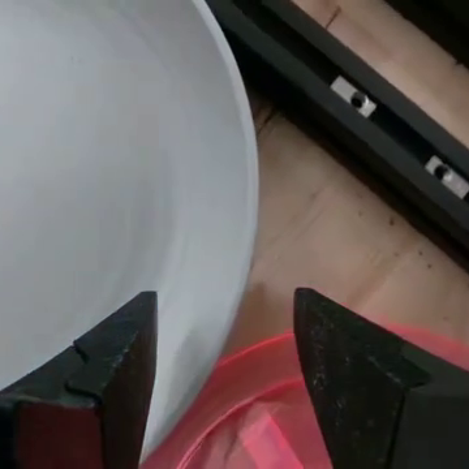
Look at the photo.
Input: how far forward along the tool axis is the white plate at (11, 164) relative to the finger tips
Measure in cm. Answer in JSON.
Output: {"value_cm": 4.2}
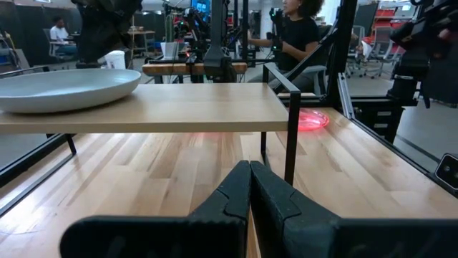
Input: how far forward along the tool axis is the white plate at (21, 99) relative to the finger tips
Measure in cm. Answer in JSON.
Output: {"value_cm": 13.5}
